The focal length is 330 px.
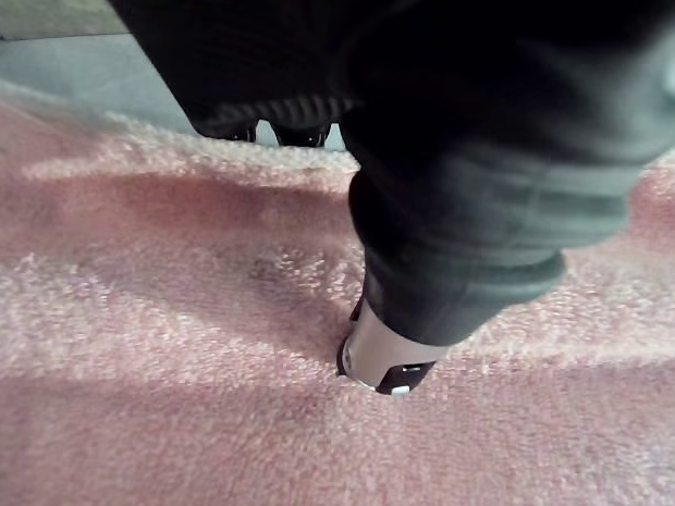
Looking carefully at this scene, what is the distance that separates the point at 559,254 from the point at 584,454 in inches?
3.10

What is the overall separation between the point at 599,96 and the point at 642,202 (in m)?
0.140

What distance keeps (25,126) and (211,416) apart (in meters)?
0.156

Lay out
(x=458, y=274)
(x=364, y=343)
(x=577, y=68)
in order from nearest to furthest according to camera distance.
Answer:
1. (x=577, y=68)
2. (x=458, y=274)
3. (x=364, y=343)

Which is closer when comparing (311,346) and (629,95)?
(629,95)

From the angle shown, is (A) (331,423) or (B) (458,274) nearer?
(B) (458,274)

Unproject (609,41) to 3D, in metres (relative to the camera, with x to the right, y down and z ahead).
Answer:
(0.031, -0.024, 0.037)

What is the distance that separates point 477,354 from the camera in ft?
0.373

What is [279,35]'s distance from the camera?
0.221 ft

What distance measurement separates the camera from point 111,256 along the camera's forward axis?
4.74 inches

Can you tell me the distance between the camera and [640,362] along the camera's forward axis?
0.363 ft

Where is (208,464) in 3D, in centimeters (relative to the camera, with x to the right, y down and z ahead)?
(-4.1, 6.8, 10.5)

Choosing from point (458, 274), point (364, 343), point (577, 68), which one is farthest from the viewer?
point (364, 343)

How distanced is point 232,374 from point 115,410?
0.138 feet

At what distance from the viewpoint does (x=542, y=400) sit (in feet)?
0.345

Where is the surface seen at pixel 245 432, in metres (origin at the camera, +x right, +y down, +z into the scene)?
(-0.030, 0.058, 0.106)

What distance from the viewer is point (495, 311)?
7.3 centimetres

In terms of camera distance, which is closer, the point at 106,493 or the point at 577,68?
the point at 577,68

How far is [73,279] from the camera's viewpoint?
4.69 inches

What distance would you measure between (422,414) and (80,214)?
0.145m

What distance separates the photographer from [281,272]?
0.119 metres

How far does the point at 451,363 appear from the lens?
0.371 feet

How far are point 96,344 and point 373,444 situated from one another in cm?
10.0
